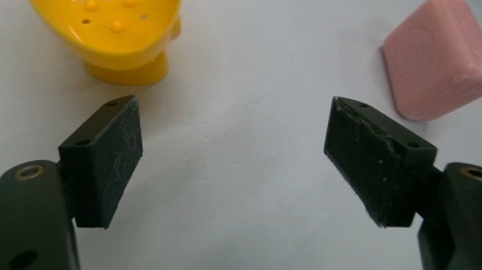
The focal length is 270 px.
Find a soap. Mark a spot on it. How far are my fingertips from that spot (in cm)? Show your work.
Where the fingertips would meet: at (228, 108), depth: about 10.8 cm
Soap: at (435, 58), depth: about 17.1 cm
Ahead = object depth - fingertip depth = 17.1 - 10.8 = 6.3 cm
Right of the fingertips: about 13.3 cm
Down from the fingertips: about -3.5 cm
Straight-line distance = sqrt(ahead^2 + right^2 + down^2) = sqrt(6.3^2 + 13.3^2 + (-3.5)^2) = 15.1 cm
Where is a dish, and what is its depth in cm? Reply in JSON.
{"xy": [114, 13], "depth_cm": 15.6}
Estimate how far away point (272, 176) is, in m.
0.153
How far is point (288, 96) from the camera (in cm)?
18.3
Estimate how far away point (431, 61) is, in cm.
17.3
